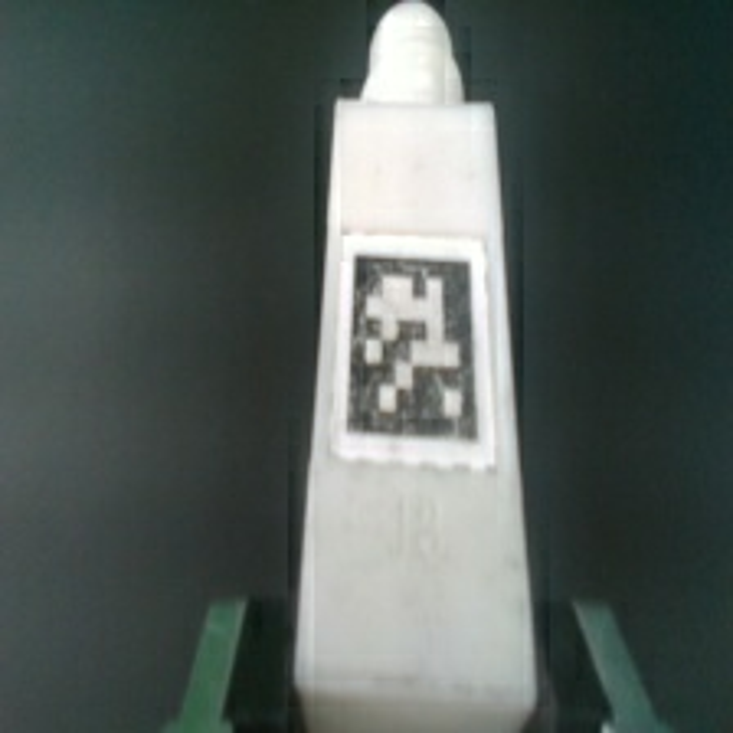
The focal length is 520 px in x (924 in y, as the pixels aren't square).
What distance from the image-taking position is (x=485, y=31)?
0.16 meters

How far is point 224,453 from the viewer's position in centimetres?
11.5

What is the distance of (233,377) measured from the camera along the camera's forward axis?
120mm

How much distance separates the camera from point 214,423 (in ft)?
0.38

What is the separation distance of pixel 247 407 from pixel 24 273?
2.46 inches

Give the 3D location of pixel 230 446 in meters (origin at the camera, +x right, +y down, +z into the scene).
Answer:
(-0.031, 0.011, 0.115)

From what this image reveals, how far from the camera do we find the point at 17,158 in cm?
14.3

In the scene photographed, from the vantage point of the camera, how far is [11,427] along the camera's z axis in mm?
116

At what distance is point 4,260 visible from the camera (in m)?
0.13

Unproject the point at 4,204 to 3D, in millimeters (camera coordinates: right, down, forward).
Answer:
(-97, -23, 136)

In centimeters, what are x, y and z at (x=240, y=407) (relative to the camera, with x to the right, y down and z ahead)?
(-3.0, 0.6, 11.8)

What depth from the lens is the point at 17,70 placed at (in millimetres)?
154

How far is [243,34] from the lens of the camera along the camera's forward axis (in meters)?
0.16
